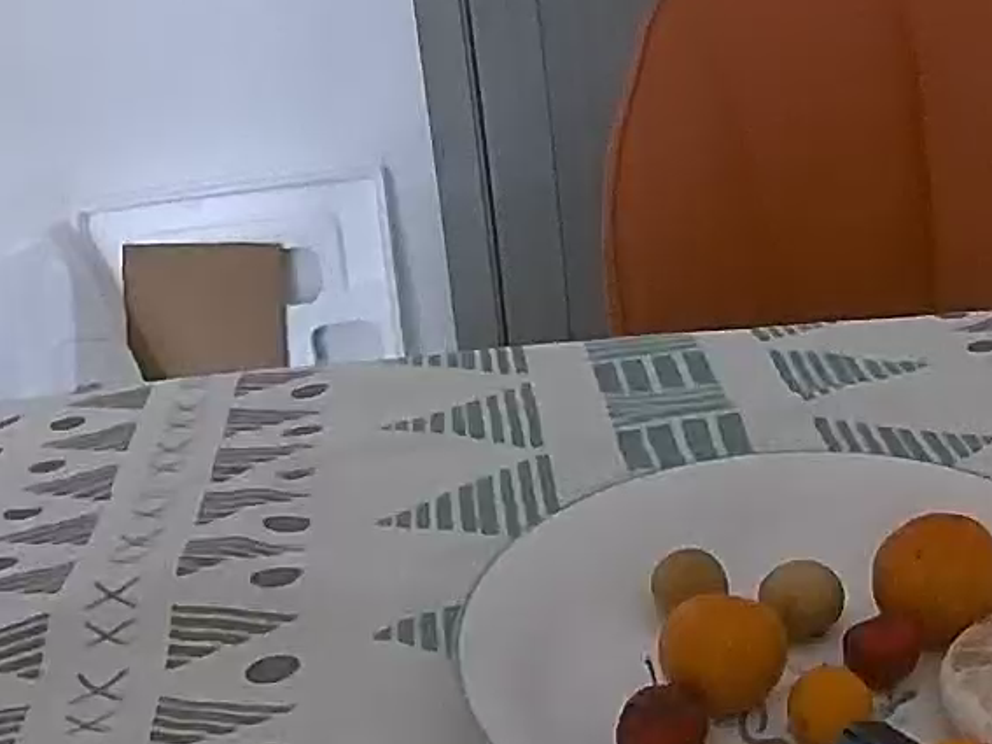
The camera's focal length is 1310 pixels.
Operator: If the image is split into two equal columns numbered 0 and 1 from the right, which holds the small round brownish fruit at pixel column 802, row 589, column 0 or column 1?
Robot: column 0
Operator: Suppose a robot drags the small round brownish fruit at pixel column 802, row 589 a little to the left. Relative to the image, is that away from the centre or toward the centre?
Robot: toward the centre
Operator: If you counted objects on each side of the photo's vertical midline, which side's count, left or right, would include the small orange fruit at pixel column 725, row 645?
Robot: right
